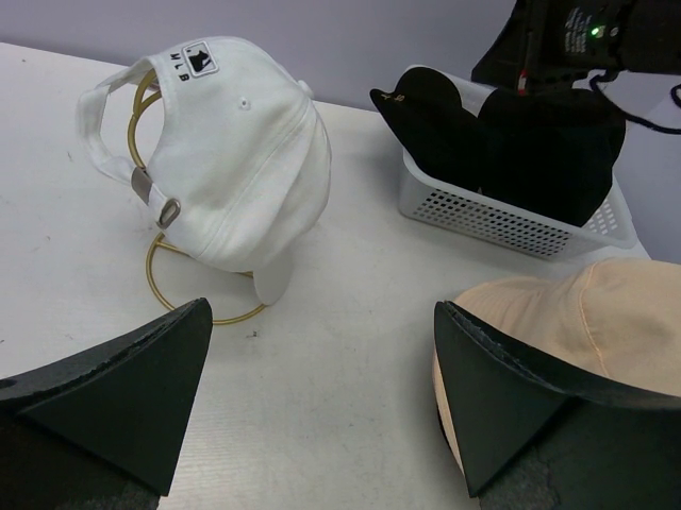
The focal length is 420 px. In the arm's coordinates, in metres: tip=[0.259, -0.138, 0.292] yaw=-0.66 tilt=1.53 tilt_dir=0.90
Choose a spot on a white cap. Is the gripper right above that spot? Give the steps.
White cap: at (242, 156)
Where the gripper would land: (232, 460)
Gap right in the image ≈ -0.042 m, after correcting for the viewing angle (in raw pixels, the point is right of the landing spot)
Gap up in the image ≈ 0.137 m
Image right, in the arm's axes = (cos(yaw), sin(yaw)) = (cos(-0.66), sin(-0.66)) = (0.790, -0.613)
Image up, in the arm's axes = (-sin(yaw), cos(yaw)) = (0.613, 0.790)
Move = gap right × image right + gap up × image up = -0.042 × (0.790, -0.613) + 0.137 × (0.613, 0.790) = (0.051, 0.134) m
New position = tip + move = (0.259, -0.138) + (0.051, 0.134) = (0.310, -0.004) m
Distance to move = √(0.051² + 0.134²) = 0.143 m
Lined up (within 0.02 m)? 0.143 ≥ 0.02, so no
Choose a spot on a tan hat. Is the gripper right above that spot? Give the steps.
Tan hat: at (609, 319)
Where the gripper would land: (232, 460)
Gap right in the image ≈ 0.211 m
Gap up in the image ≈ 0.060 m
Image right, in the arm's axes = (cos(yaw), sin(yaw)) = (cos(-0.66), sin(-0.66)) = (0.790, -0.613)
Image up, in the arm's axes = (-sin(yaw), cos(yaw)) = (0.613, 0.790)
Move = gap right × image right + gap up × image up = 0.211 × (0.790, -0.613) + 0.060 × (0.613, 0.790) = (0.203, -0.082) m
New position = tip + move = (0.259, -0.138) + (0.203, -0.082) = (0.462, -0.220) m
Distance to move = √(0.203² + (-0.082)²) = 0.219 m
Lined up (within 0.02 m)? 0.219 ≥ 0.02, so no
